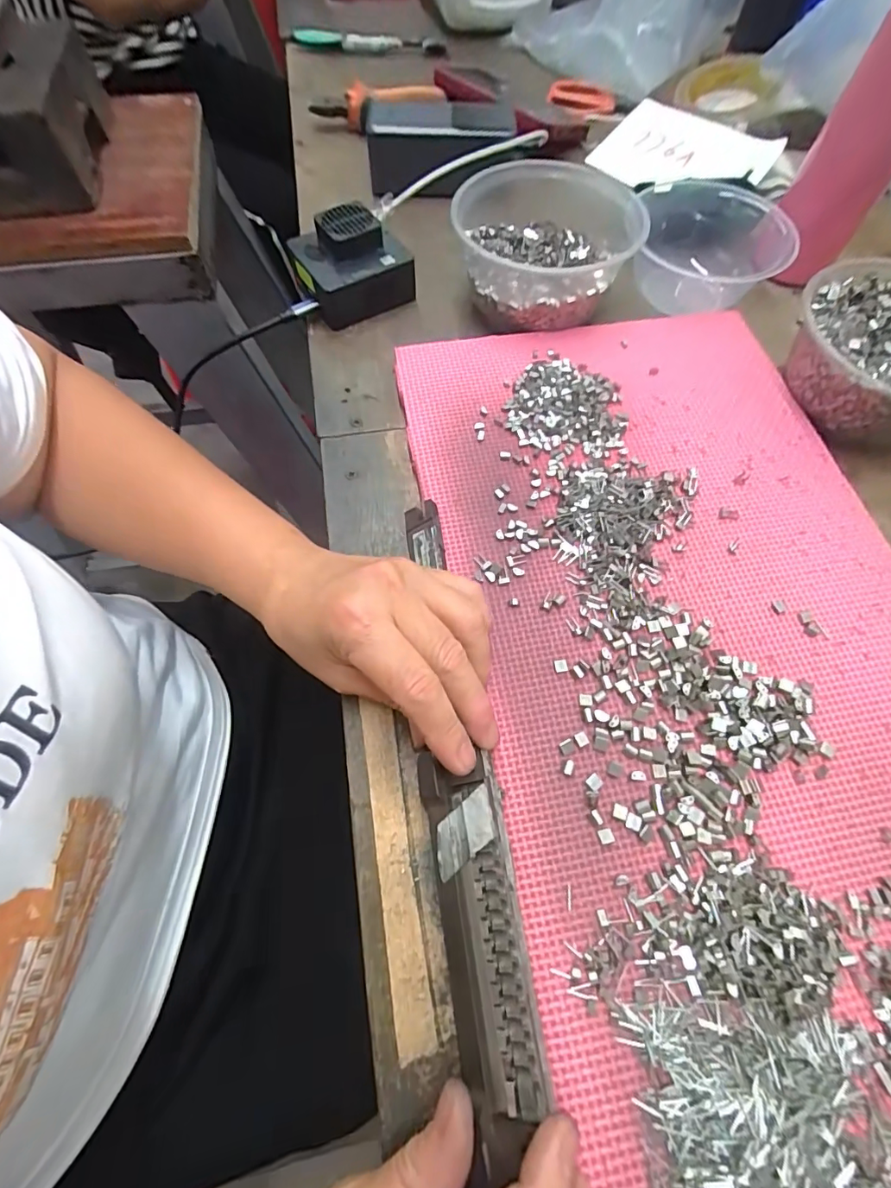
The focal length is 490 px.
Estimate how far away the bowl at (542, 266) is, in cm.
37.0
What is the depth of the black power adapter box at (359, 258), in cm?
38.2
